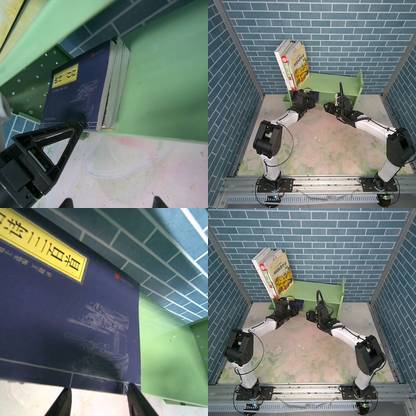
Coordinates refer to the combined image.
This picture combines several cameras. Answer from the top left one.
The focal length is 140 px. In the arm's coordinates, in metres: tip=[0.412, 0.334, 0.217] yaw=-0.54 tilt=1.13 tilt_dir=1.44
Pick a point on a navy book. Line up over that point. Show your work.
Navy book: pixel (76, 97)
Where the gripper would land: (185, 205)
Gap right in the image ≈ -0.081 m
Gap up in the image ≈ 0.141 m
Image right, in the arm's axes = (cos(yaw), sin(yaw)) = (cos(-0.54), sin(-0.54)) = (0.858, -0.514)
Image up, in the arm's axes = (-sin(yaw), cos(yaw)) = (0.514, 0.858)
Move = gap right × image right + gap up × image up = -0.081 × (0.858, -0.514) + 0.141 × (0.514, 0.858) = (0.003, 0.163) m
New position = tip + move = (0.412, 0.334) + (0.003, 0.163) = (0.415, 0.497) m
Distance to move = √(0.003² + 0.163²) = 0.163 m
Lined up before the move (within 0.02 m)? 0.163 ≥ 0.02, so no
